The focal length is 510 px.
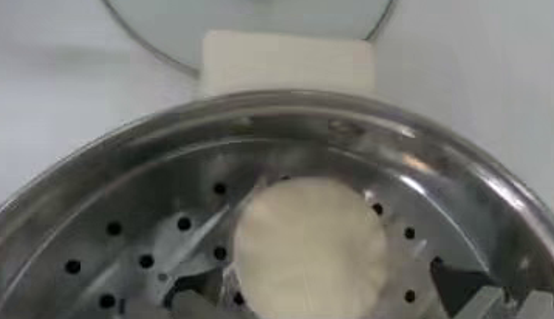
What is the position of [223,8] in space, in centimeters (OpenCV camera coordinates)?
(-4.2, -12.2, 41.7)

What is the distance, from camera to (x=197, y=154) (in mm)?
244

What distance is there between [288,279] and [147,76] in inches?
9.67

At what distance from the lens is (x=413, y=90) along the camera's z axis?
42.4 cm

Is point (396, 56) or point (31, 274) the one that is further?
point (396, 56)

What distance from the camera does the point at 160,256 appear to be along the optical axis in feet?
0.81

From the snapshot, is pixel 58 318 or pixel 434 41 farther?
pixel 434 41

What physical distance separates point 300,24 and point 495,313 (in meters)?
0.30

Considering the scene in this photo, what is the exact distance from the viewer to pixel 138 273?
0.799ft

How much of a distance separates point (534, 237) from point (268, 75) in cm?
13.3

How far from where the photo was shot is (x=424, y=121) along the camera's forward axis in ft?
0.68

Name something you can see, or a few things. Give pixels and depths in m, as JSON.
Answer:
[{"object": "bun", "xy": [310, 248], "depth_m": 0.221}]

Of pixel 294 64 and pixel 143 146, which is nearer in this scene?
pixel 143 146

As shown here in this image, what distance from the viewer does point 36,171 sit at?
15.29 inches

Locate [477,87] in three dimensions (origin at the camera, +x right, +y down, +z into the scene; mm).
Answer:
(175, -63, 435)

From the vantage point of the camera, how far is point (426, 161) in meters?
0.22

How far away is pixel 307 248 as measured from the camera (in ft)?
0.72

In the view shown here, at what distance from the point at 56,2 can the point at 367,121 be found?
0.31m
